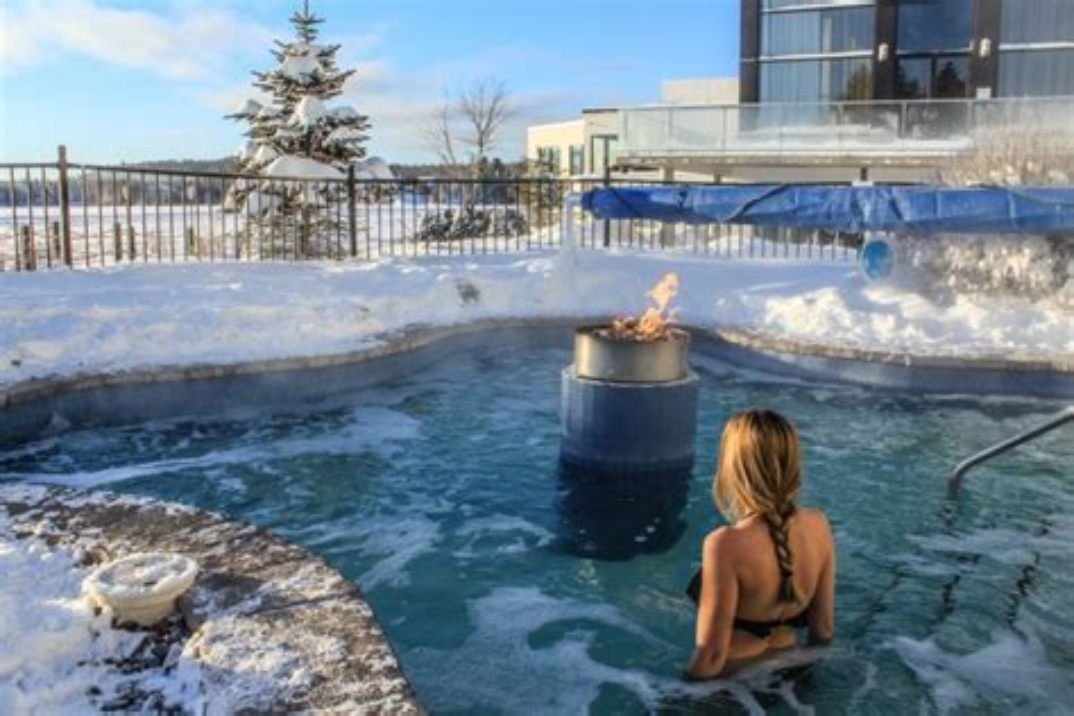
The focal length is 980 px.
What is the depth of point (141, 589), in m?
3.174
